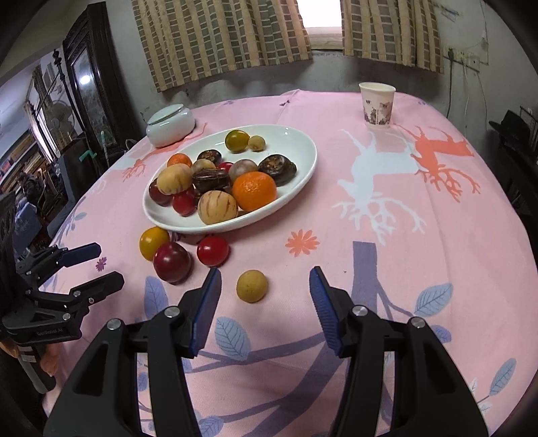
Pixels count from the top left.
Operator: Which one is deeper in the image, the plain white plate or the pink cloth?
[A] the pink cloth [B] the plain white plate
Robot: B
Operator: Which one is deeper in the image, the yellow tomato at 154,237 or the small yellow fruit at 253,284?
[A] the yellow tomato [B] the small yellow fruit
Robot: A
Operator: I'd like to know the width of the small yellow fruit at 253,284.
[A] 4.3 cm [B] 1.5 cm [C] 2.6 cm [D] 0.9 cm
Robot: C
